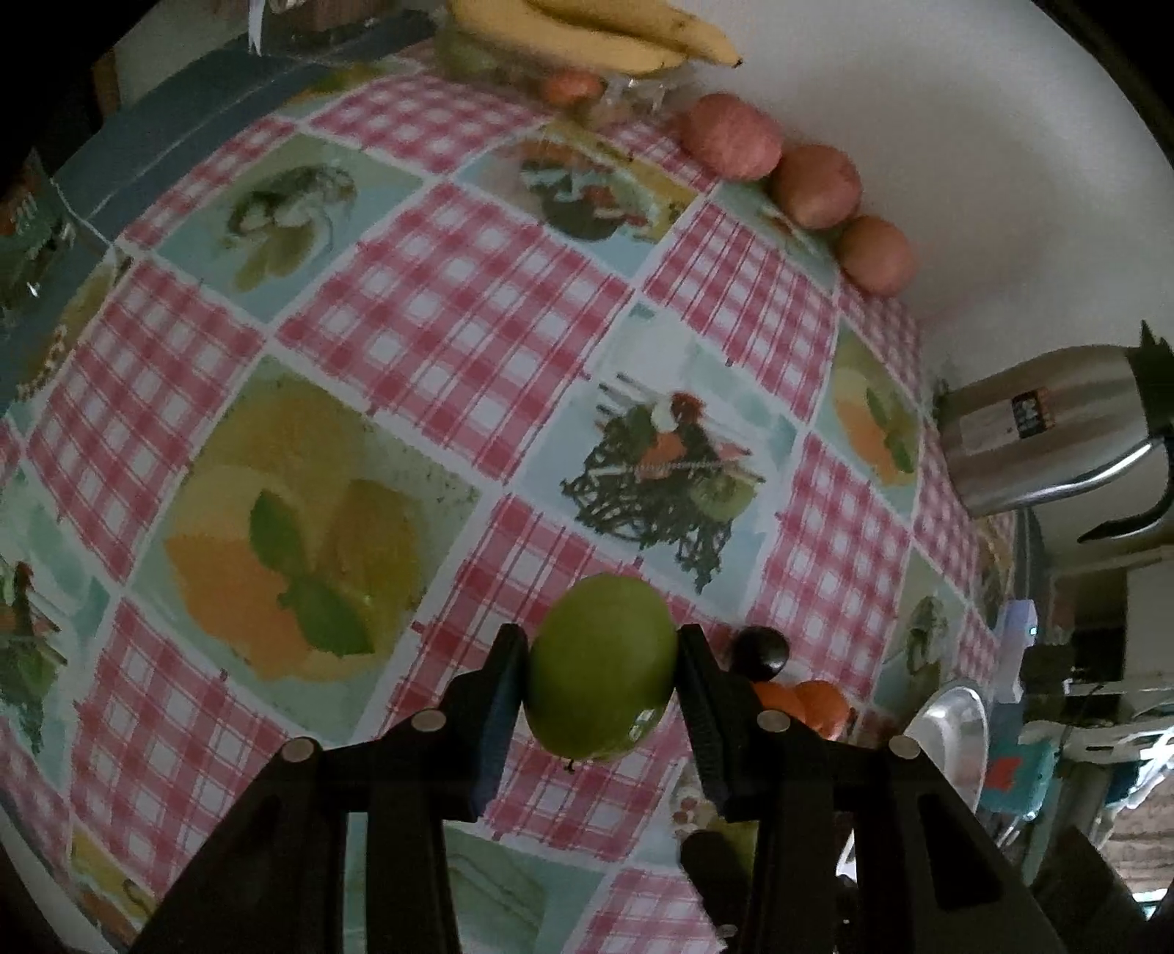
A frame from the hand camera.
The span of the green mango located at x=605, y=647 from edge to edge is 3.5 cm.
